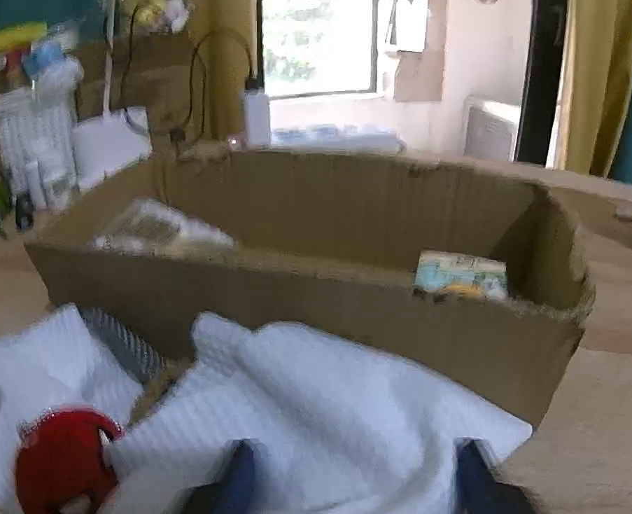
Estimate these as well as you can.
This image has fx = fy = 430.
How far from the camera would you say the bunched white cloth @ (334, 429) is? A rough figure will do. 11 cm.
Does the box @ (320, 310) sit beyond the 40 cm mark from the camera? no
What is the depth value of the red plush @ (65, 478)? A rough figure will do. The red plush @ (65, 478) sits about 11 cm away.
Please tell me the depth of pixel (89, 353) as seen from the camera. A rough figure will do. It's 17 cm away.
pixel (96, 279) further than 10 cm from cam yes
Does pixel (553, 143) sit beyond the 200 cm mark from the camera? no
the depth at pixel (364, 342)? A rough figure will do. Maybe 15 cm.
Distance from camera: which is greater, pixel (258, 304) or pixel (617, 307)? Farther: pixel (617, 307)
